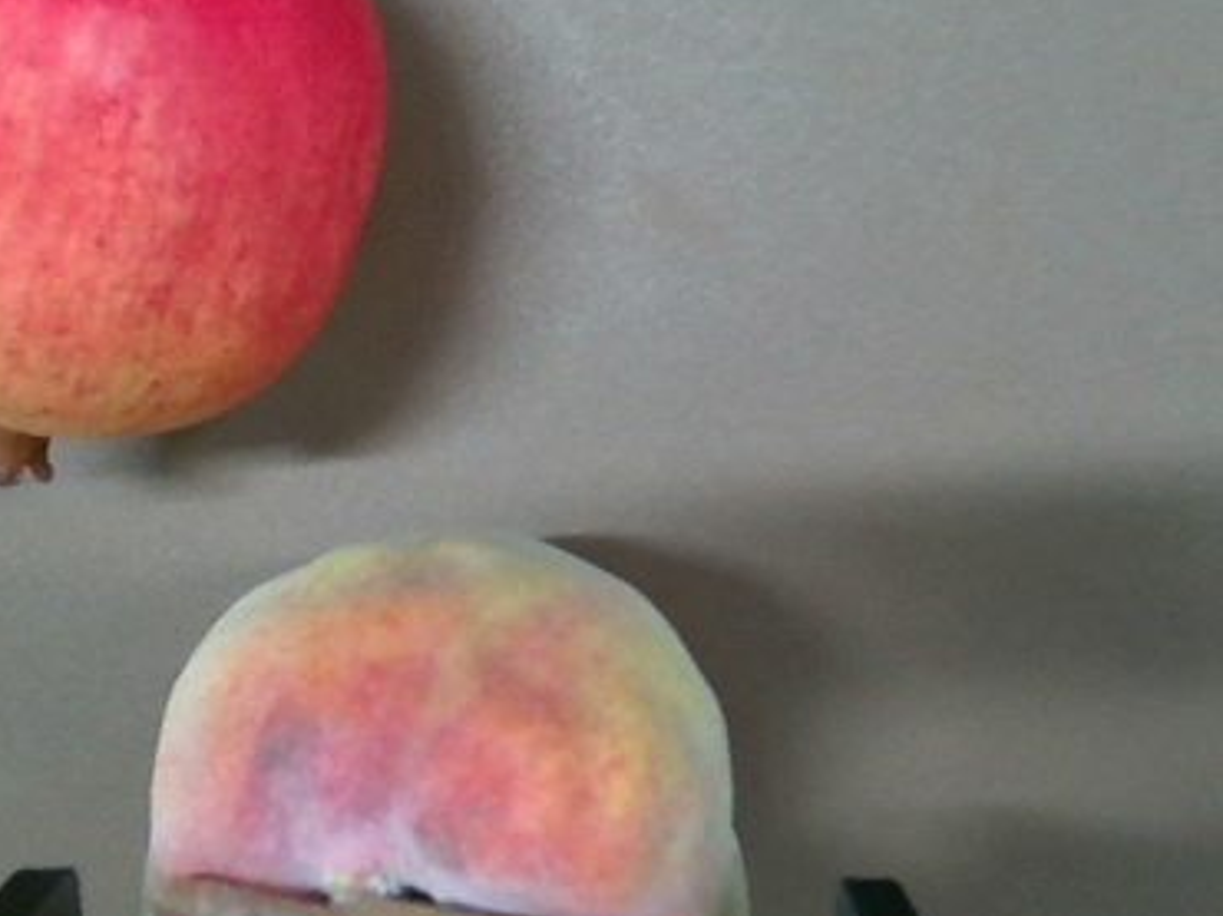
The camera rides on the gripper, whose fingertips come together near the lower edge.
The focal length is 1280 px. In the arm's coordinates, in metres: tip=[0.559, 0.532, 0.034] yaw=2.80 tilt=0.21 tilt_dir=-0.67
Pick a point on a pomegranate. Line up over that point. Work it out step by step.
Pomegranate: pixel (57, 54)
Where the gripper would land: (469, 907)
Gap right in the image ≈ -0.033 m
Gap up in the image ≈ 0.102 m
Image right, in the arm's axes = (cos(yaw), sin(yaw)) = (cos(2.80), sin(2.80)) = (-0.942, 0.335)
Image up, in the arm's axes = (-sin(yaw), cos(yaw)) = (-0.335, -0.942)
Move = gap right · image right + gap up · image up = -0.033 · (-0.942, 0.335) + 0.102 · (-0.335, -0.942) = (-0.003, -0.107) m
Target = tip + move = (0.559, 0.532) + (-0.003, -0.107) = (0.556, 0.425) m
Distance to move = √((-0.003)² + (-0.107)²) = 0.107 m
Lined up before the move (within 0.02 m)? 0.107 ≥ 0.02, so no
